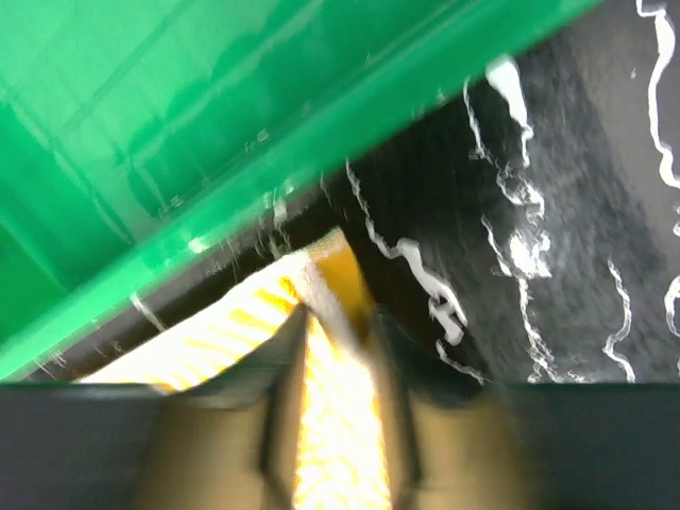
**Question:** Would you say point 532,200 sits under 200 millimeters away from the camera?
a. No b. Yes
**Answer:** b

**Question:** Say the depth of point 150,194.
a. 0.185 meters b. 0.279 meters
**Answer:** a

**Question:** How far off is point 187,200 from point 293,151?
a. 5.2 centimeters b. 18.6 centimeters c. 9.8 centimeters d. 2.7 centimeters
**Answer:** c

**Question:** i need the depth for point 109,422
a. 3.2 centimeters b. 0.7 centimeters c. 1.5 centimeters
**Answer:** a

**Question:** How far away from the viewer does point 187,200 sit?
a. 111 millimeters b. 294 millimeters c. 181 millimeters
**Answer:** c

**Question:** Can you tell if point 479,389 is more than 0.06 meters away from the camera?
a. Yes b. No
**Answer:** a

